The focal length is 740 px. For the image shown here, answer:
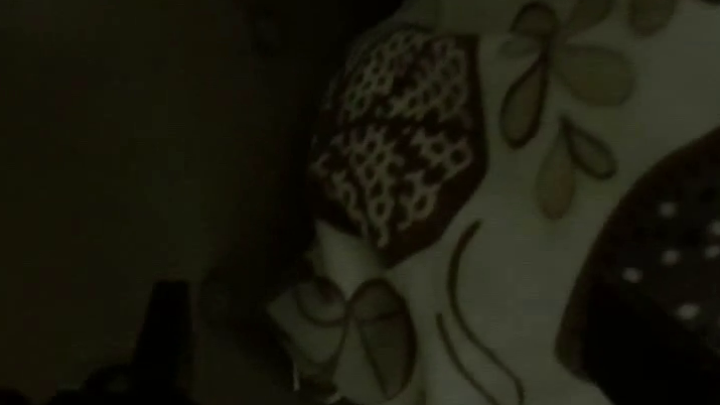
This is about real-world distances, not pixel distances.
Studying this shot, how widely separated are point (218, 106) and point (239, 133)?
1.6 centimetres

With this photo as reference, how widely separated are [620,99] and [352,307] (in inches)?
4.84

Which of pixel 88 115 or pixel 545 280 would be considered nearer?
pixel 545 280

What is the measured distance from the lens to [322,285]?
30.0 cm

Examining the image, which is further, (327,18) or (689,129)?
(327,18)

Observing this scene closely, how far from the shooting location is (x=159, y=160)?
31.9 cm

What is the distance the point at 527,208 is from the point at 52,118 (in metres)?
0.19

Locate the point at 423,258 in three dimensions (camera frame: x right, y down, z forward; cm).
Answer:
(2.2, 2.1, 27.6)

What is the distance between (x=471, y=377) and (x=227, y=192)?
0.14m

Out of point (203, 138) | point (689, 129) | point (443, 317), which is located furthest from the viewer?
point (203, 138)

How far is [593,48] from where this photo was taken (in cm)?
24.7

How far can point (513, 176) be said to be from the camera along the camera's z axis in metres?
0.26

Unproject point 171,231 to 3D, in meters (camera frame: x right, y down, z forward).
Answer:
(-0.085, 0.013, 0.326)

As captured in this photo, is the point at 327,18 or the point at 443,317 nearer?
the point at 443,317

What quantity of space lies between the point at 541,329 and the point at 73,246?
190 mm

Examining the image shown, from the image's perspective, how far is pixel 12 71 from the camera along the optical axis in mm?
277

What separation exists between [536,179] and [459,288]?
0.153 ft

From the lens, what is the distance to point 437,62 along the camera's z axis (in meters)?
0.28

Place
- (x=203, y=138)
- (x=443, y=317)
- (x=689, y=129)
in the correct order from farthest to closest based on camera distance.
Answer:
(x=203, y=138) > (x=443, y=317) > (x=689, y=129)

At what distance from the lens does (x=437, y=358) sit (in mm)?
281

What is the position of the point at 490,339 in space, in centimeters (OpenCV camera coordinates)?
(4.5, 4.8, 27.0)

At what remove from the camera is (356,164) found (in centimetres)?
29.0

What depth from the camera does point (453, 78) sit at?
27.4 centimetres
